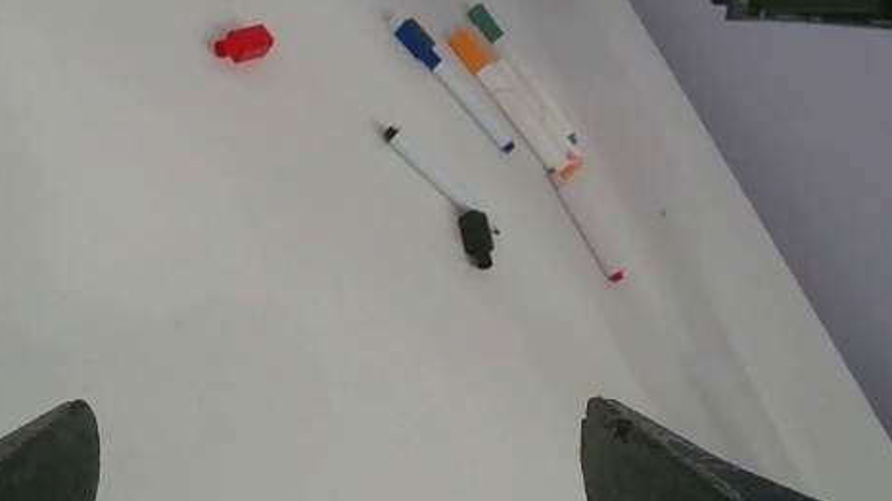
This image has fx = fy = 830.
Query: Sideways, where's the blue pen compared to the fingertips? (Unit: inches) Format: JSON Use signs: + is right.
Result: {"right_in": 1.7}
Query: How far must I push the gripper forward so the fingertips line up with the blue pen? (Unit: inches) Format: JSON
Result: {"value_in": 15.0}
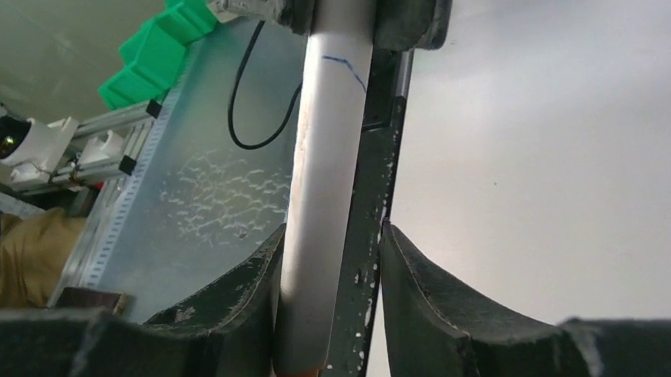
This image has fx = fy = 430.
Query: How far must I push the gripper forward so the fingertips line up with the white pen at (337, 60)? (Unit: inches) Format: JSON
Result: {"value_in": 0.3}
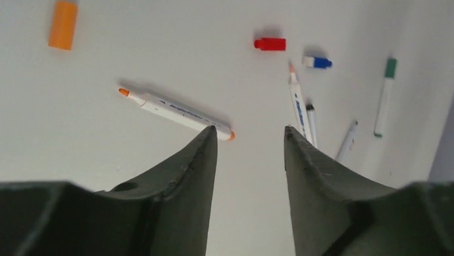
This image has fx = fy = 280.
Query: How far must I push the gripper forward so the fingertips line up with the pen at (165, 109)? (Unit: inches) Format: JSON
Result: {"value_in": 2.4}
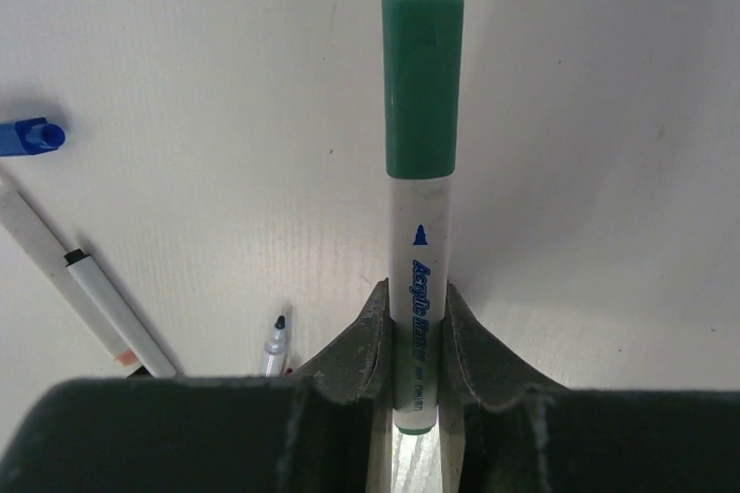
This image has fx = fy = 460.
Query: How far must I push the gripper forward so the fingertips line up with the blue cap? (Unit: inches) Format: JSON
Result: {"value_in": 2.2}
